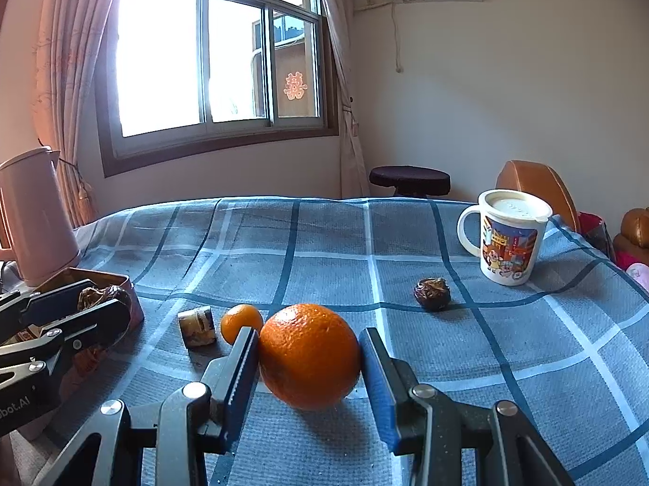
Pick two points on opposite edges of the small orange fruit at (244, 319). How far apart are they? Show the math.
Physical span ≈ 3.7 cm
Endpoints: (220, 331), (259, 312)
Apparent span = √((259 − 220)² + (331 − 312)²) = 43 px
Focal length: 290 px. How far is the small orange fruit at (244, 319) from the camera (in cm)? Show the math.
Distance = focal length × physical span ÷ apparent span = 290 × 3.7 ÷ 43 = 25.0 cm
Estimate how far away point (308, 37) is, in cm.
184.2
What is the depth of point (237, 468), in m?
0.137
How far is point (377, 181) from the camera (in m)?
1.965
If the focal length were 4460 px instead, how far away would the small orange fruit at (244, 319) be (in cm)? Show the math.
Distance = focal length × physical span ÷ apparent span = 4460 × 3.7 ÷ 43 = 383.8 cm
